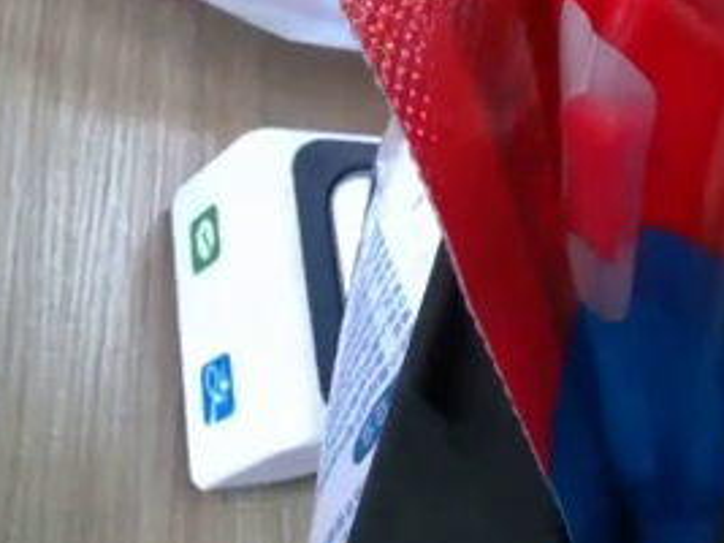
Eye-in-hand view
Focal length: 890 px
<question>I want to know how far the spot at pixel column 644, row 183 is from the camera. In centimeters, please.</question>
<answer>about 5.9 cm</answer>
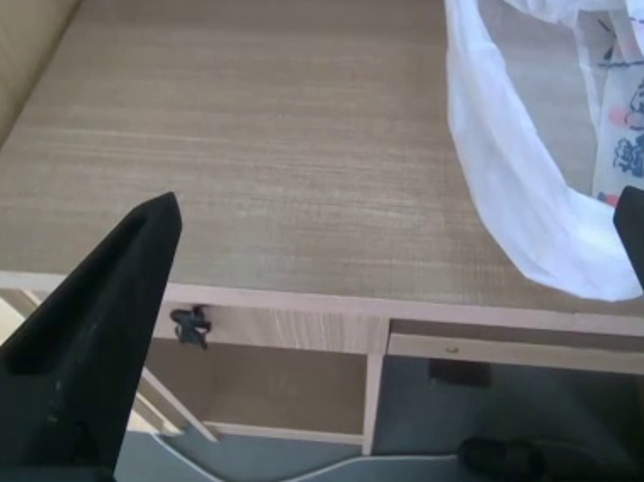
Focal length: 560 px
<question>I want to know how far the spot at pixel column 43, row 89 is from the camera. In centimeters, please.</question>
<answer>about 48.1 cm</answer>
